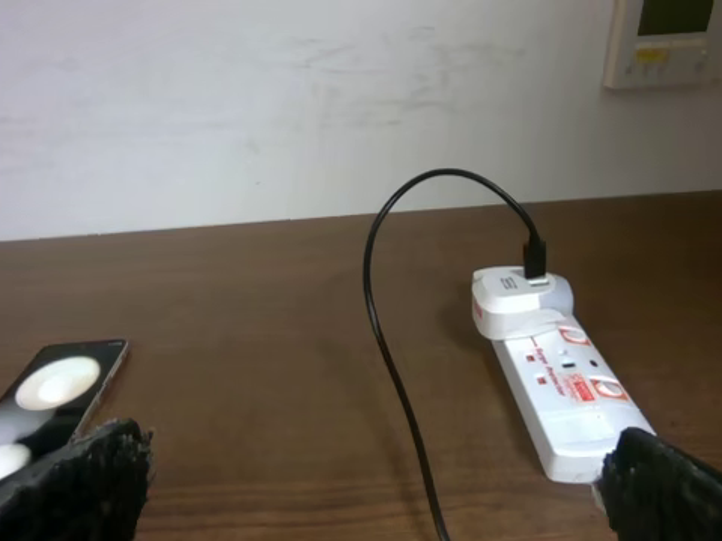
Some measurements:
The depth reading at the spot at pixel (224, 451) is 31.4 centimeters.
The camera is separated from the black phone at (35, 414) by 34.5 centimeters.
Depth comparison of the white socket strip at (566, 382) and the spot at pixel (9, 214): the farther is the spot at pixel (9, 214).
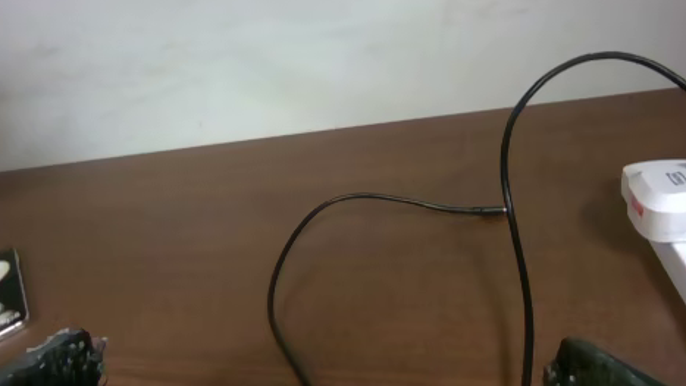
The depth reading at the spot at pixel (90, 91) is 67.2 centimeters.
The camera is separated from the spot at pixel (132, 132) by 69.9 centimeters.
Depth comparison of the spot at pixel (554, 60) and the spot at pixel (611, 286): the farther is the spot at pixel (554, 60).
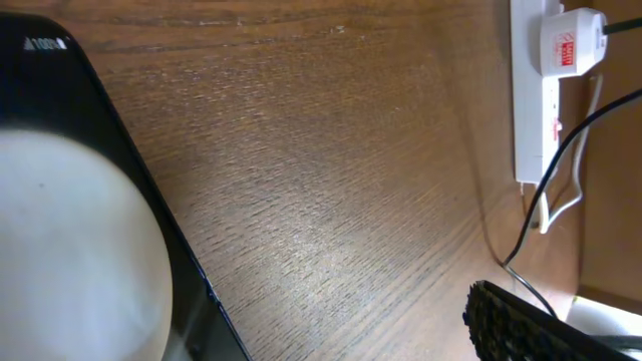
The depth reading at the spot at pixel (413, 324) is 20.7 centimeters.
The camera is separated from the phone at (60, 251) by 7.6 centimeters.
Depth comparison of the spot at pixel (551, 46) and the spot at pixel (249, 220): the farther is the spot at pixel (551, 46).
